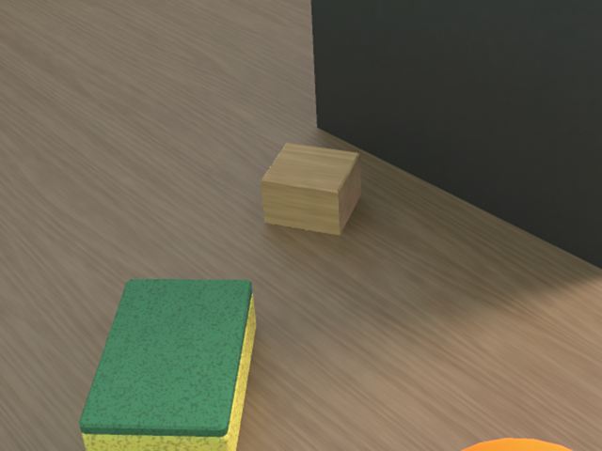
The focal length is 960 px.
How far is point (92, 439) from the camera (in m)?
0.381
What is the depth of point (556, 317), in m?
0.454
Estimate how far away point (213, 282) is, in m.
0.443
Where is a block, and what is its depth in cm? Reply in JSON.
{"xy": [311, 188], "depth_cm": 50.1}
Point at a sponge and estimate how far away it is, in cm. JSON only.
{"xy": [173, 367], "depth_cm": 40.0}
